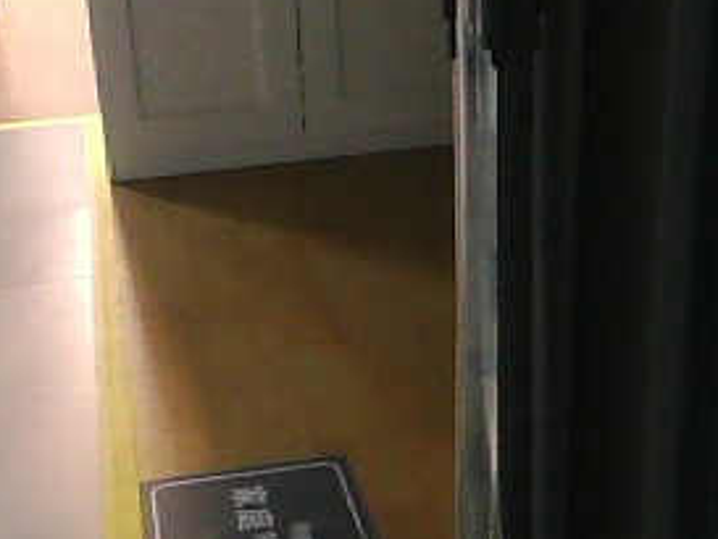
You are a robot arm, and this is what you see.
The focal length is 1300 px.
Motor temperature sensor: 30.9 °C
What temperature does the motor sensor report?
The motor temperature sensor reports 30.9 °C.
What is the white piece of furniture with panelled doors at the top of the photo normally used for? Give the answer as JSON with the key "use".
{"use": "storing things"}
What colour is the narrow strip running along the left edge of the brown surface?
Yellow
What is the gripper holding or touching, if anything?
Nothing that can be seen
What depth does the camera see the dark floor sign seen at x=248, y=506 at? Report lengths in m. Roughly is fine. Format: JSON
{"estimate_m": 1.8}
